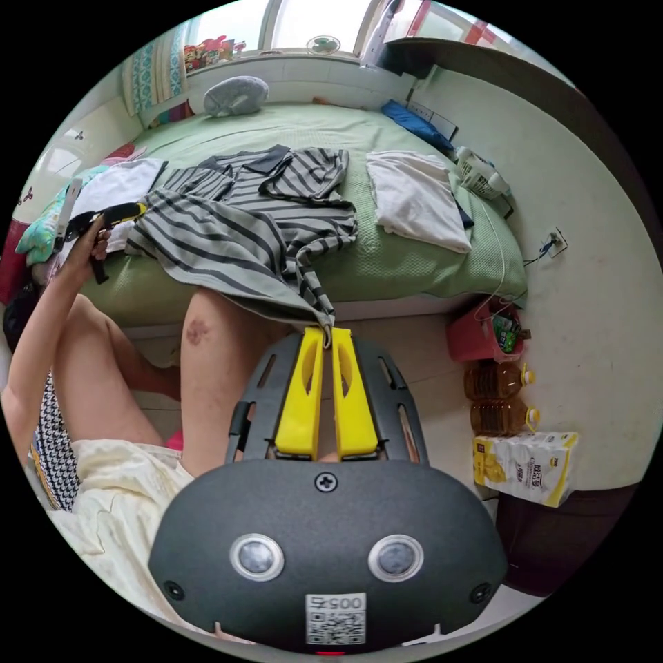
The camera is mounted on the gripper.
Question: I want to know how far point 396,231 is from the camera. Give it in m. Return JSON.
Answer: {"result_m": 0.397}

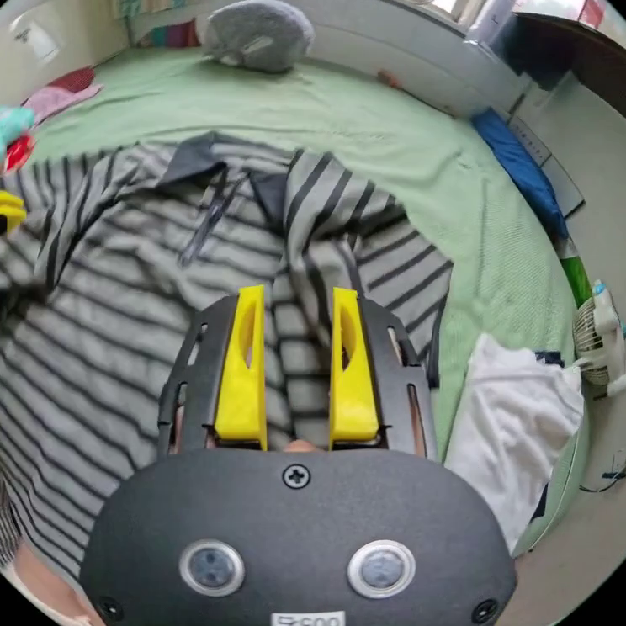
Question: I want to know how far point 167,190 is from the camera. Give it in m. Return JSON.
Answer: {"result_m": 0.285}

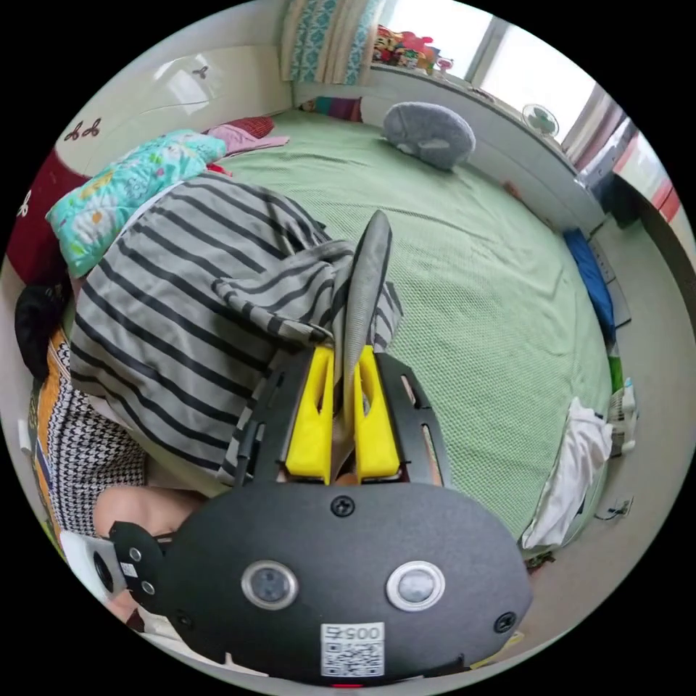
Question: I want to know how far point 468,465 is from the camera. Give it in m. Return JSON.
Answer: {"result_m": 0.283}

